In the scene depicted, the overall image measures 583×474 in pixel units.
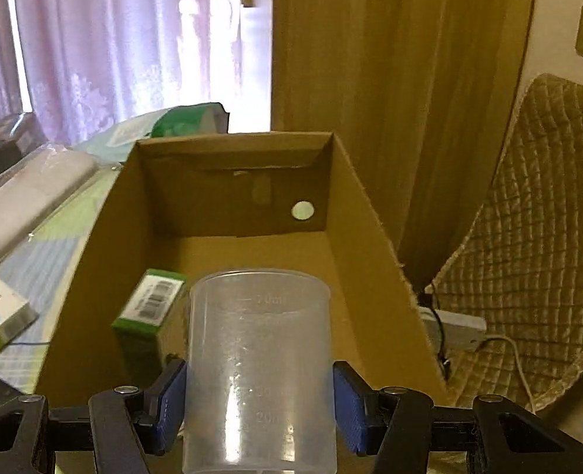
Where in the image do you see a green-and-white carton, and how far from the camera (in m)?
(151, 315), 0.252 m

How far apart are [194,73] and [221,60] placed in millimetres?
108

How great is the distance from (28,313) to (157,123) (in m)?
0.36

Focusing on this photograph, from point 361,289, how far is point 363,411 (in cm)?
27.4

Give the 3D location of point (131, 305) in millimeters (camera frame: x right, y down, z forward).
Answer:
(-99, 42, 257)

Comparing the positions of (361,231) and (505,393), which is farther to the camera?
(505,393)

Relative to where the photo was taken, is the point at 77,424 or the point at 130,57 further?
the point at 130,57

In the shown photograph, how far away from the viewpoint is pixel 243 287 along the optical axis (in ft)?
0.46

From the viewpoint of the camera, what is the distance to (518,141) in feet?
2.32

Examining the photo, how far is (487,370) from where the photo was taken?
738 millimetres

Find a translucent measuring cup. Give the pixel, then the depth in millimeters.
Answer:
(259, 377), 123 millimeters

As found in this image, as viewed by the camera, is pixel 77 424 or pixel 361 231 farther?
pixel 361 231

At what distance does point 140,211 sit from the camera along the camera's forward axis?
0.44 metres

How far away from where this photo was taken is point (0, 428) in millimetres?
66

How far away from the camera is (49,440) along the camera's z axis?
7.2 cm

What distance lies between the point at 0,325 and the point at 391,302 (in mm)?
353

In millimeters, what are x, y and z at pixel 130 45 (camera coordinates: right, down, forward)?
(-552, -681, 1365)

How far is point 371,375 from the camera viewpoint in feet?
1.11

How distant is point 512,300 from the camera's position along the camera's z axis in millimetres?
711
